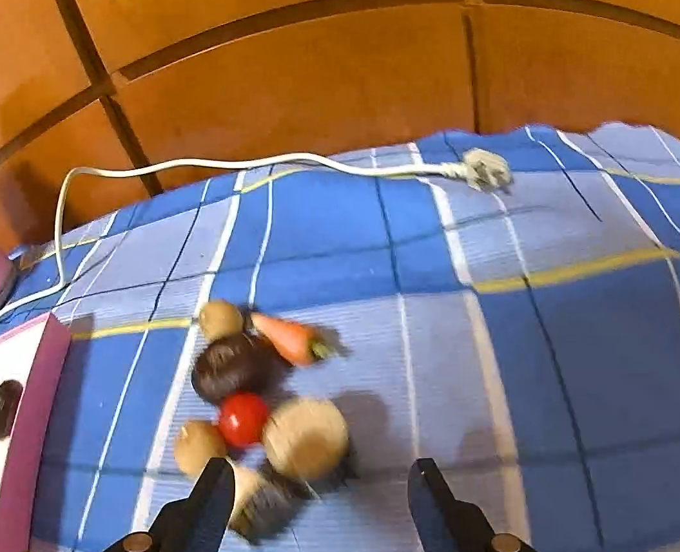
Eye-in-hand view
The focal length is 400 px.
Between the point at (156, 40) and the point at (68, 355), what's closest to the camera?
point at (68, 355)
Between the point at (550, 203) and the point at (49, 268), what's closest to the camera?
point at (550, 203)
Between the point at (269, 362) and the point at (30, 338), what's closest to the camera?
point at (269, 362)
